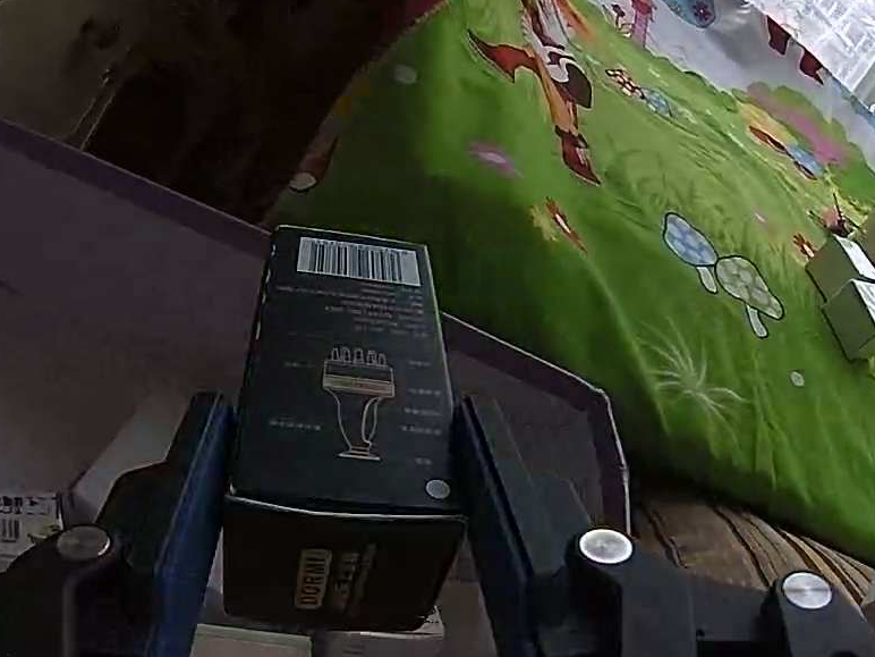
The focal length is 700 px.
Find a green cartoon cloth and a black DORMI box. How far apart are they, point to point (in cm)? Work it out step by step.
Green cartoon cloth: pixel (619, 162), depth ≈ 41.4 cm
Black DORMI box: pixel (341, 505), depth ≈ 9.7 cm
Offset in the image plane ≈ 19.4 cm
Depth offset = 41.4 - 9.7 = 31.7 cm
Distance = √(offset in the image plane² + depth offset²) = √(19.4² + 31.7²) = 37.2 cm
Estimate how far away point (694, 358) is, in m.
0.308
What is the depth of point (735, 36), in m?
0.681
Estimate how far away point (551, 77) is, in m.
0.452
